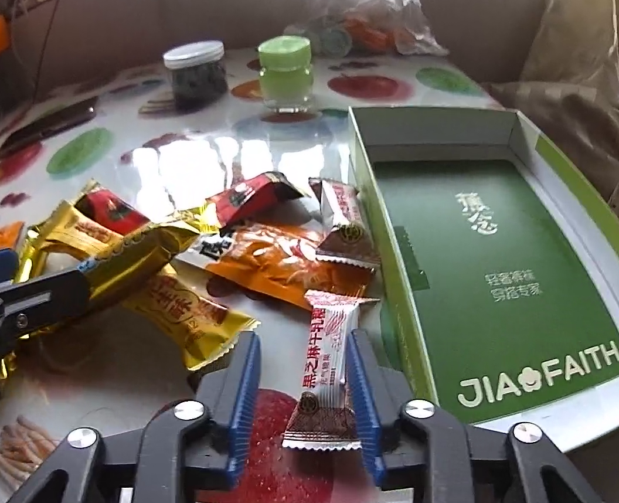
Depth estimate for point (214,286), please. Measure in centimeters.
The depth is 18.7 cm.

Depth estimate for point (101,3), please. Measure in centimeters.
The depth is 46.8 cm.

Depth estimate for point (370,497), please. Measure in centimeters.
The depth is 11.3 cm.

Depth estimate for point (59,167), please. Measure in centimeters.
The depth is 29.9 cm.

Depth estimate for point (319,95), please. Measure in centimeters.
The depth is 36.2 cm.

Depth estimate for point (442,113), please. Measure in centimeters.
The depth is 25.2 cm.

